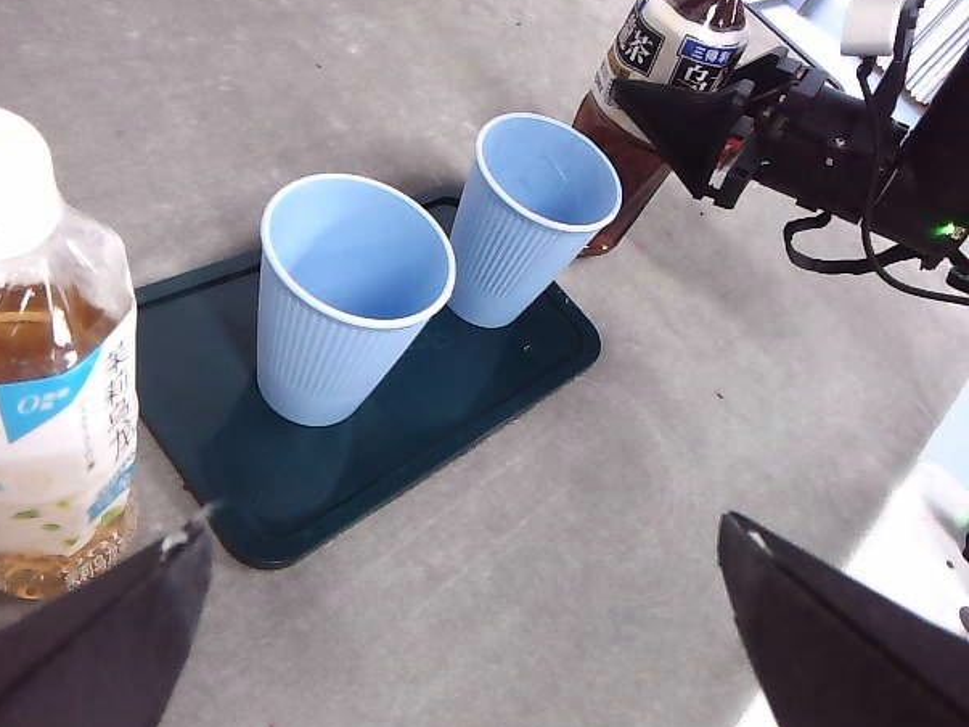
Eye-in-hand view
To grab the tray at (288,483), do I steer left or right?
left
The bottle at (39,309): left or right of the hand?
left
find the forward offset of the bottle at (39,309) from the fingertips along the tool axis
Answer in mm.
56mm
find the forward offset of the tray at (288,483) from the fingertips along the tool axis
Answer in mm.
207mm
In the wrist image, what vertical offset does the bottle at (39,309) have from the end effector's pointing axis? Answer in mm.
up by 24mm
